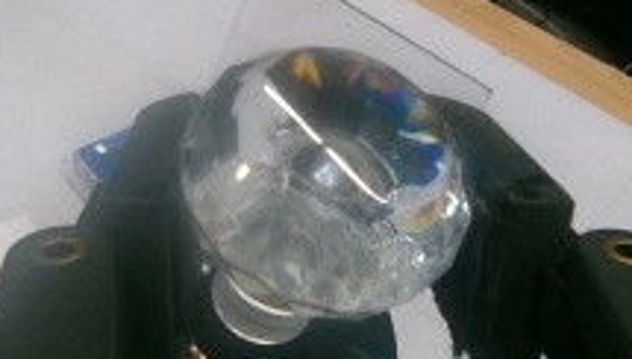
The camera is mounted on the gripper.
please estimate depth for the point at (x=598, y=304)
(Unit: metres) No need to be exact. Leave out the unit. 0.07
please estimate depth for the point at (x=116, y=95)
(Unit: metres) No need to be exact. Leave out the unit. 0.36
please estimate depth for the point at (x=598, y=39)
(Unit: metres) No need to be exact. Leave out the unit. 1.84
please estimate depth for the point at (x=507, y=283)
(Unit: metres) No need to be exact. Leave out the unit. 0.08
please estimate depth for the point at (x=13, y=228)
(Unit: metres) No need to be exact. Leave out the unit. 0.28
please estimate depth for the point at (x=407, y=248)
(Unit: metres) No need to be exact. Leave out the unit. 0.08
